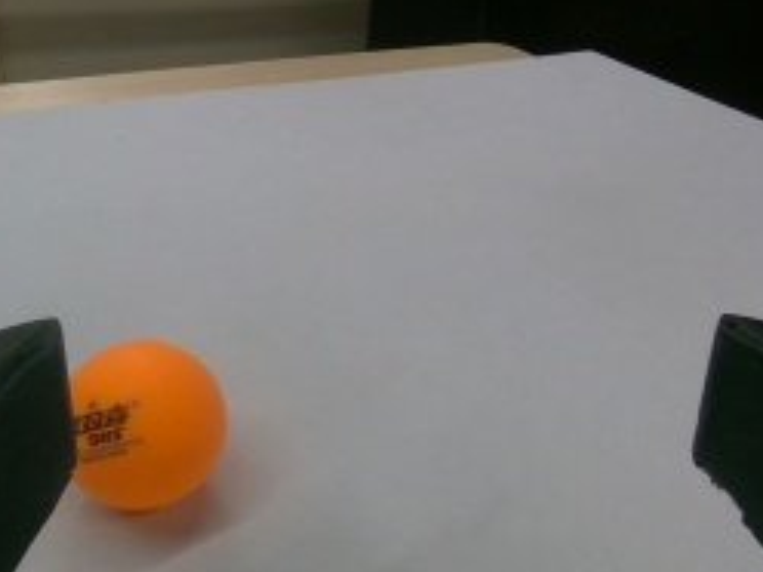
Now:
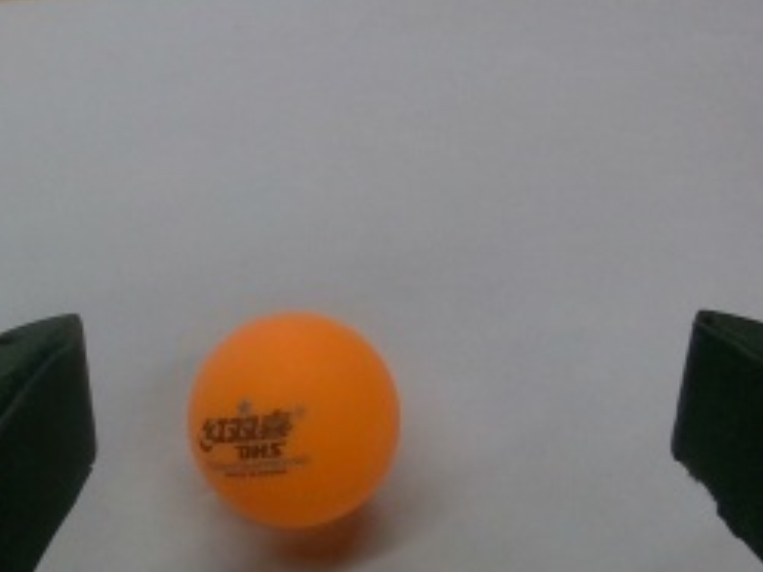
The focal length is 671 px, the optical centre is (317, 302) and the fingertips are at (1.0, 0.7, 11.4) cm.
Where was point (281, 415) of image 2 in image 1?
[120, 408]
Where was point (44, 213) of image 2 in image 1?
out of view
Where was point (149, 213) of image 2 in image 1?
[34, 286]
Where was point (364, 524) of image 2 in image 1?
[206, 511]
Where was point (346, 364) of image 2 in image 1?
[177, 372]
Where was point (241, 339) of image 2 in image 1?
[95, 359]
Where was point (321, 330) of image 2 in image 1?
[159, 349]
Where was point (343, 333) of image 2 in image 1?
[179, 353]
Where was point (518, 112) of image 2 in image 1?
[358, 194]
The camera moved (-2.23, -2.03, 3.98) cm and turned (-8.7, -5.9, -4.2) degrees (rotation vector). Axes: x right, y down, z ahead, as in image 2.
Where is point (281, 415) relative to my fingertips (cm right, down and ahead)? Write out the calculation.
In image 1: (120, 408)
Lens distortion: small
Corrected for the turn = (120, 408) rotated by (8.7, 5.9, 4.2) degrees = (192, 292)
Disparity in y = 292 − 415 = -123 px
Pixels from centre = 292 − 302 = -10 px
Depth = (focal length × move down − pixels from centre × move ahead) / disparity = (671 × (-2.03) − (-10) × 3.98) / (-123) = (-1362.13 − (-39.8)) / (-123) = -1322.33 / (-123) = 10.8 cm
Right of the camera = (x − centre x) × depth / focal length = (281 − 317) × 10.8 / 671 = -0.6 cm
Down from the camera = (y − centre y) × depth / focal length = (415 − 302) × 10.8 / 671 = 1.8 cm
Offset = (right, down, depth) − fingertips = (-0.6, 1.8, 10.8) − (1.0, 0.7, 11.4) = (-1.6, 1.1, -0.6) cm
Between the fingers? yes
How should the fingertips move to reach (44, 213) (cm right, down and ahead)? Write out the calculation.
In image 1: out of view, so can't triangulate
Depth by eye ≈ 19.5 cm
Right of the camera = (x − centre x) × depth / focal length = (44 − 317) × 19.5 / 671 = -7.9 cm
Down from the camera = (y − centre y) × depth / focal length = (213 − 302) × 19.5 / 671 = -2.6 cm
Offset = (right, down, depth) − fingertips = (-7.9, -2.6, 19.5) − (1.0, 0.7, 11.4) = (-8.9, -3.3, 8.1) cm
Between the fingers? no
